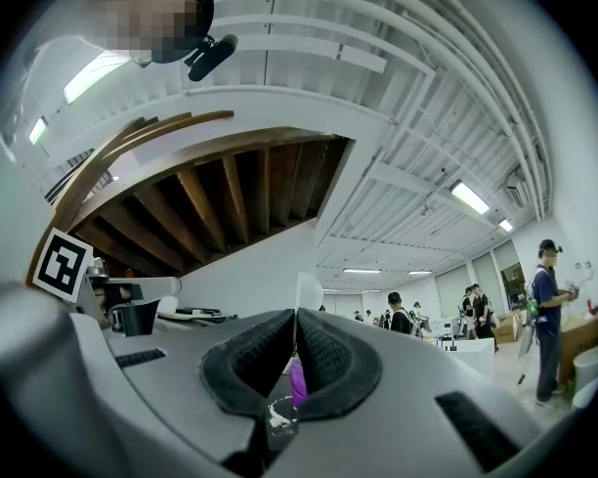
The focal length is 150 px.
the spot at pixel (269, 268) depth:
1.76 m
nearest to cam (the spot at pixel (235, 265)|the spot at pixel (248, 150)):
the spot at pixel (248, 150)
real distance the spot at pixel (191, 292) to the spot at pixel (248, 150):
1.63 m
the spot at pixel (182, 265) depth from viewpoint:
1.43 m
